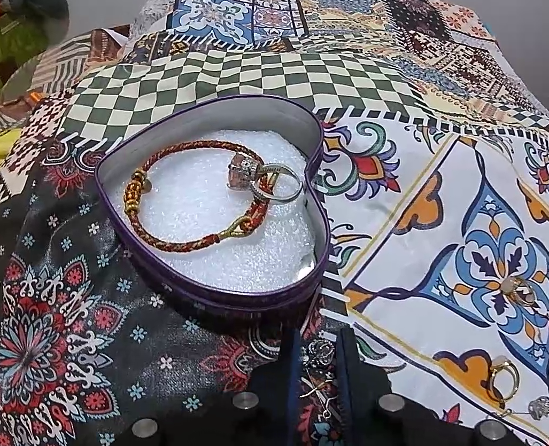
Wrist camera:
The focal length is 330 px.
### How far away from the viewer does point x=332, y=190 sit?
Close to 16.6 cm.

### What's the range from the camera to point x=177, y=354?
It's about 11.4 cm away.

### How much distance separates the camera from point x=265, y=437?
6.5 cm from the camera.

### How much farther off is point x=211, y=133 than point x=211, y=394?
Just about 4.5 cm.

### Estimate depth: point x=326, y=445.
Approximately 9.2 cm.

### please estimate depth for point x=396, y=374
11.0 cm, roughly.

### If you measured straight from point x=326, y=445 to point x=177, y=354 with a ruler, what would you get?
6.4 cm or so.

